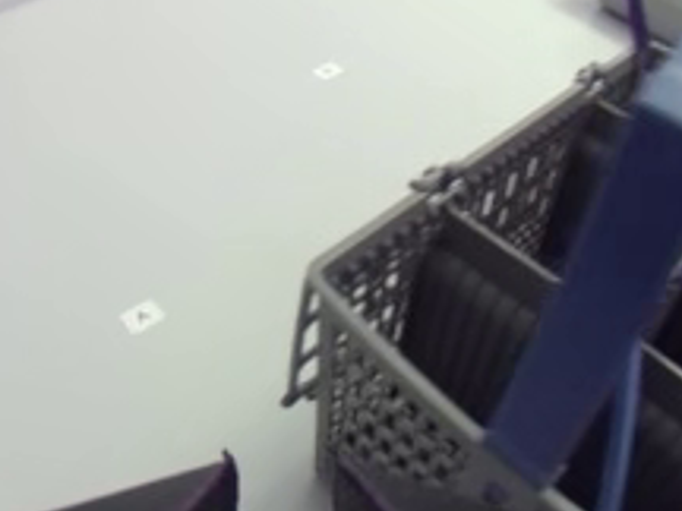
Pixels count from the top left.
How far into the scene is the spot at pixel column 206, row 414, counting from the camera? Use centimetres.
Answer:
29
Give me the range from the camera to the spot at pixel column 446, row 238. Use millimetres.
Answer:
226
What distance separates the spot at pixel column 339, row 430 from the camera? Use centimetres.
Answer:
23
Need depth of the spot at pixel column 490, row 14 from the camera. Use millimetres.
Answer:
558
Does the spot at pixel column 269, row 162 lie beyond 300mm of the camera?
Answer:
yes
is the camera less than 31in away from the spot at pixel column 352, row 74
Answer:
yes
